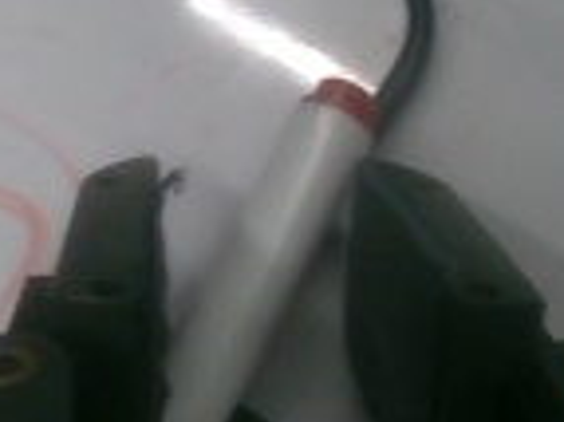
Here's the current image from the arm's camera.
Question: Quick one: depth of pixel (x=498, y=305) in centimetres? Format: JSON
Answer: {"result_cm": 7.3}

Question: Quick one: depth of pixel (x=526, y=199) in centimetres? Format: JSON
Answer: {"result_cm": 11.3}

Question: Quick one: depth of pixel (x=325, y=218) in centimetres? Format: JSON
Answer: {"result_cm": 10.9}

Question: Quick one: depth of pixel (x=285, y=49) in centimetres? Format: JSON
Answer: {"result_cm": 12.3}

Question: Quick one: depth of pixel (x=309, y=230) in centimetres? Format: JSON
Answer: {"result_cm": 10.4}

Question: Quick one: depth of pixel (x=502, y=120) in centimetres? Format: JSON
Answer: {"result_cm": 11.7}

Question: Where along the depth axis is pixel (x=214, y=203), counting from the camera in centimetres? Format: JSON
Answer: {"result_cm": 11.6}

